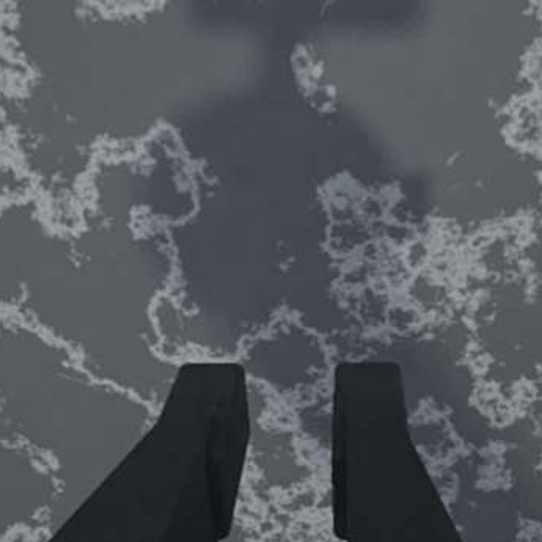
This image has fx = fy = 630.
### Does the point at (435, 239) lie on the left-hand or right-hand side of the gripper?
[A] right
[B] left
A

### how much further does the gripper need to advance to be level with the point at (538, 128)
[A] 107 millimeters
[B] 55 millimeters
A

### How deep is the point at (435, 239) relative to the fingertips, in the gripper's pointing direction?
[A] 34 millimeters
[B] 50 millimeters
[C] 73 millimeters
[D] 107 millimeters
D

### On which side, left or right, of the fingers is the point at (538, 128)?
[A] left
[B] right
B

